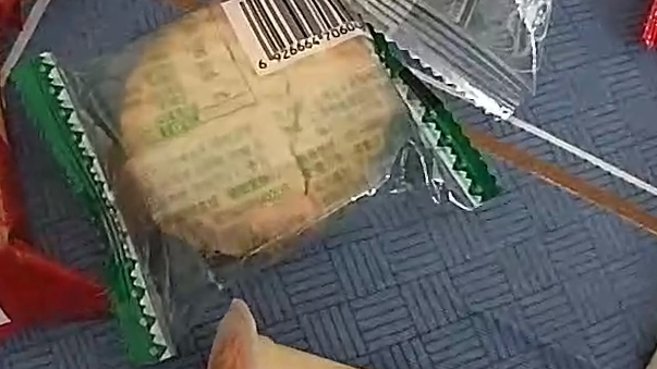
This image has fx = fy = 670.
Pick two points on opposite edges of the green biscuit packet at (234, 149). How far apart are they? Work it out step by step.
True size ≈ 6.8 cm
Edge pixels: (88, 212), (411, 75)
Apparent size = √((411 − 88)² + (212 − 75)²) = 351 px
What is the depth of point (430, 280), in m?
0.13
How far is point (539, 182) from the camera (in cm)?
13.5
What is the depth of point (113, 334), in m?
0.13
